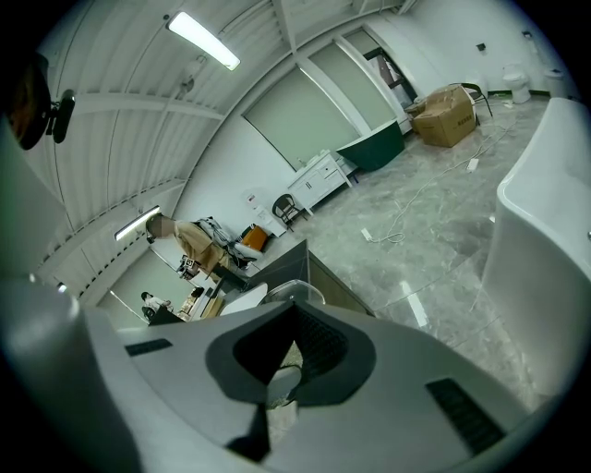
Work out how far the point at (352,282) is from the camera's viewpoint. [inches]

About 43.4 inches.

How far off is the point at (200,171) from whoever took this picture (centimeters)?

About 295.7 centimeters.

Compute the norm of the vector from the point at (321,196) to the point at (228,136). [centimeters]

About 247.2 centimeters.

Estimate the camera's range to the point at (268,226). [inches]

About 126.3 inches.

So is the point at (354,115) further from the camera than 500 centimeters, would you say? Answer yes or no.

No.

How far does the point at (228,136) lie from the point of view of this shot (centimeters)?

About 256.7 centimeters.

